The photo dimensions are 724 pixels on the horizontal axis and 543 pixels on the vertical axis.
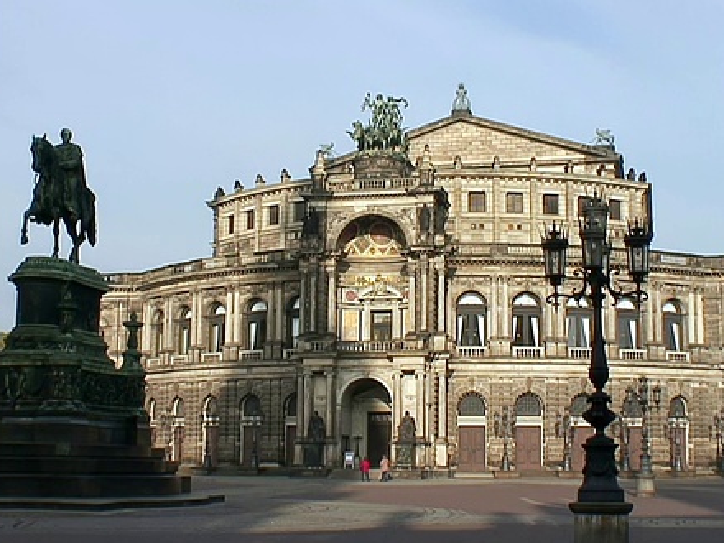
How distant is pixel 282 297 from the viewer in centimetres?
7738

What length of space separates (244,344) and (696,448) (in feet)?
99.4

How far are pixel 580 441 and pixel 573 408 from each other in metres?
2.04

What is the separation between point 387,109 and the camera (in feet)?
252

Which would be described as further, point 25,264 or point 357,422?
point 357,422

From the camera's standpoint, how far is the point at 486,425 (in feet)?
237

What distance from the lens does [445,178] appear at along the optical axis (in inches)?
3139

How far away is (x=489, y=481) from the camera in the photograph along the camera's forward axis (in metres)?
63.5

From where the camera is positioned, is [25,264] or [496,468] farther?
[496,468]

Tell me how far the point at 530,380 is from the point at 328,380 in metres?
12.5

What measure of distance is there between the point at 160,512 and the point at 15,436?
429 centimetres

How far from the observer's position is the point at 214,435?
79668 millimetres

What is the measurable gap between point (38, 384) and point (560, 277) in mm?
14973

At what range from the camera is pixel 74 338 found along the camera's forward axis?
104ft

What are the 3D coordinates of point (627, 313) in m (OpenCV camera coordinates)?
(17.04, 2.69, 75.23)

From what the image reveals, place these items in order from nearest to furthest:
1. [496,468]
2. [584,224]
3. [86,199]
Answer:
[584,224], [86,199], [496,468]

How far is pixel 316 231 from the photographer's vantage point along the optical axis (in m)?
72.2

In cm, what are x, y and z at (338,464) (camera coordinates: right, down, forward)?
(-141, 1144, 6992)

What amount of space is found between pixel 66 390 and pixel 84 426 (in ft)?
3.40

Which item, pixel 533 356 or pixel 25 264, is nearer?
pixel 25 264

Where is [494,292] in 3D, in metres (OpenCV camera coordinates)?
(8.24, 1.28, 73.17)

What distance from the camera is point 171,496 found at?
104 ft

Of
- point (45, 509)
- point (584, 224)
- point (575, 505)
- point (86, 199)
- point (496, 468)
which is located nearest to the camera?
point (575, 505)
